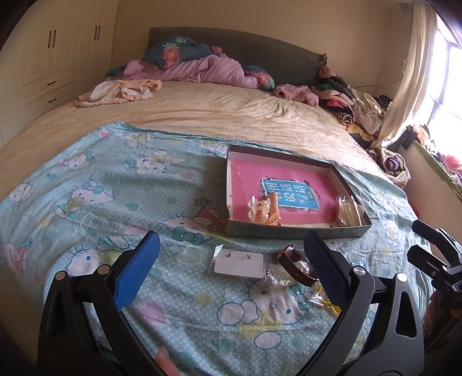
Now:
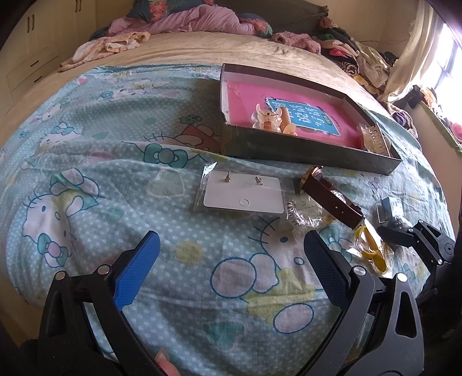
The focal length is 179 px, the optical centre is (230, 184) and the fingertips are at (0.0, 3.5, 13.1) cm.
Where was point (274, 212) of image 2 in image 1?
[257, 277]
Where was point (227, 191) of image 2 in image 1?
[229, 263]
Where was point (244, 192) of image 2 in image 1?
[240, 264]
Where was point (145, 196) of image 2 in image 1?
[175, 263]
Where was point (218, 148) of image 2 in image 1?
[223, 230]
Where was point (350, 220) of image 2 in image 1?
[307, 283]
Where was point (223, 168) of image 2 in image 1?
[227, 247]
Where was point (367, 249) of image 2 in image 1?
[325, 299]
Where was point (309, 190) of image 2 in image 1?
[282, 263]
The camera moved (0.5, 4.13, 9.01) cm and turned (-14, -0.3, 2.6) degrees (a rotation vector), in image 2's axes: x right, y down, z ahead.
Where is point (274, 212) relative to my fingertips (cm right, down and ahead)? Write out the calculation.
Same point in image 1: (257, 277)
Lens distortion: too large to triangulate
Depth by eye ~ 13.5 cm
Right of the camera = (x - centre x) * depth / focal length = (274 - 230) * 13.5 / 179 = 3.3 cm
Down from the camera = (y - centre y) * depth / focal length = (212 - 184) * 13.5 / 179 = 2.1 cm
Offset = (right, down, depth) - fingertips = (3.3, 2.1, 13.5) - (0.0, 3.5, 13.1) = (3.3, -1.4, 0.4) cm
Would closing now pinch that exact spot? maybe
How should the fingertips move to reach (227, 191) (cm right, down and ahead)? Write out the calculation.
Same point in image 1: (229, 263)
Lens distortion: too large to triangulate
Depth by eye ~ 14.3 cm
Right of the camera = (x - centre x) * depth / focal length = (227 - 230) * 14.3 / 179 = -0.2 cm
Down from the camera = (y - centre y) * depth / focal length = (191 - 184) * 14.3 / 179 = 0.6 cm
Offset = (right, down, depth) - fingertips = (-0.2, 0.6, 14.3) - (0.0, 3.5, 13.1) = (-0.2, -2.9, 1.2) cm
Would closing now pinch that exact spot? no
